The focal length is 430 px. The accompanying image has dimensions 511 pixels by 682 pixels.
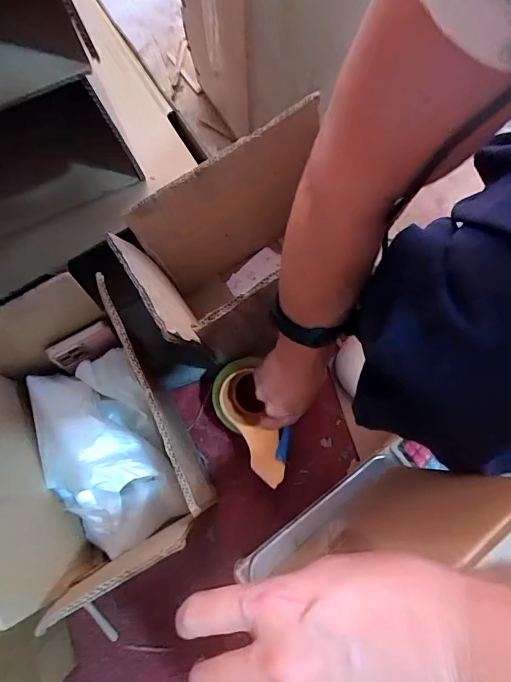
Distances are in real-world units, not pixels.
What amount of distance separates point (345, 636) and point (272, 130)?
0.447 metres

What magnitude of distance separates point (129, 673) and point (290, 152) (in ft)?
2.242

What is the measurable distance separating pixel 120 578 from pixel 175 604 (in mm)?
286

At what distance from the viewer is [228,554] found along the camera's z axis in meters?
0.597

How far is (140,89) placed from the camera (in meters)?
0.552

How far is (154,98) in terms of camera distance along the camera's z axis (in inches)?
21.92

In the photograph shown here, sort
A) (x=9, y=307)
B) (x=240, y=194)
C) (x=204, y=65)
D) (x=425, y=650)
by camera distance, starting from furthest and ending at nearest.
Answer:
(x=204, y=65), (x=240, y=194), (x=9, y=307), (x=425, y=650)

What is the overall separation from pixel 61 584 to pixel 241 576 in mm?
206

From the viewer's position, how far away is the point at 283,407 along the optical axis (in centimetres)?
48.0

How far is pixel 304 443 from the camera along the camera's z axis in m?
0.622

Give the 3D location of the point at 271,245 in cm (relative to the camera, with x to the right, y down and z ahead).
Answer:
(2.6, -15.3, 69.5)

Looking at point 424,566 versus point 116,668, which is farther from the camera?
point 116,668

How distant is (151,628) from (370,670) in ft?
1.666

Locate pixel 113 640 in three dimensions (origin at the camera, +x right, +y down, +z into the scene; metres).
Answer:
(-0.185, 0.391, 0.564)

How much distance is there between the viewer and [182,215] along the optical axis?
0.502 metres

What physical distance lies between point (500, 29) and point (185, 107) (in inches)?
28.02

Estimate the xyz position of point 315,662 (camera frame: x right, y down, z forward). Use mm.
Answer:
(24, 131, 176)

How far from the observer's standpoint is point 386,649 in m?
0.173

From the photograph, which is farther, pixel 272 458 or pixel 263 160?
pixel 272 458

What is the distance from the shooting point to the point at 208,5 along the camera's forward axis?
1.883ft

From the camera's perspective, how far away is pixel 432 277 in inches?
10.63

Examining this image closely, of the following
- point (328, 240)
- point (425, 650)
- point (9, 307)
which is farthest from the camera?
point (9, 307)

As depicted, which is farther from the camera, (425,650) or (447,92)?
(447,92)
